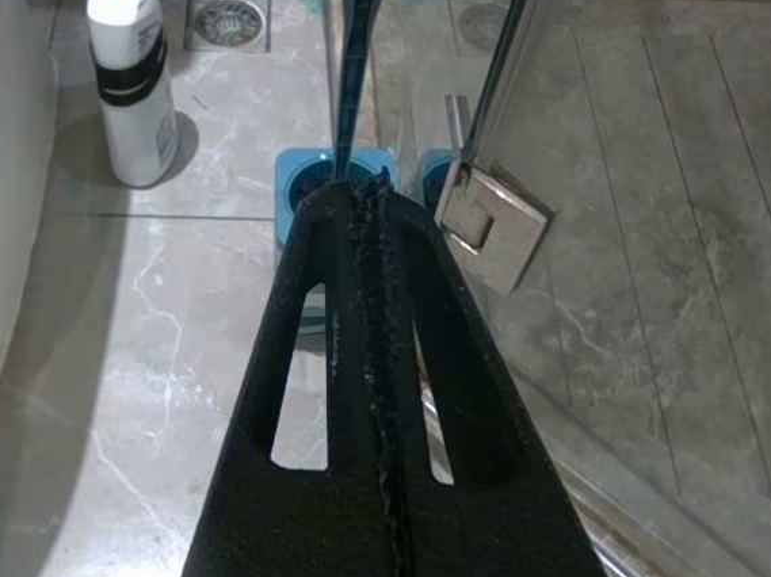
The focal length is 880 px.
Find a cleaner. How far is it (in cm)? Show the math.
Position in the image: (128, 64)
Edge pixels: (94, 65), (167, 56)
Apparent span = sqrt((167 - 94)**2 + (65 - 56)**2) = 74 px
Physical span ~ 6.0 cm
Depth = focal length * physical span / apparent span = 880 * 6.0 / 74 = 71.4 cm
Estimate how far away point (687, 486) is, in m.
0.522
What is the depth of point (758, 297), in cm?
40.8
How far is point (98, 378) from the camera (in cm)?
71.9
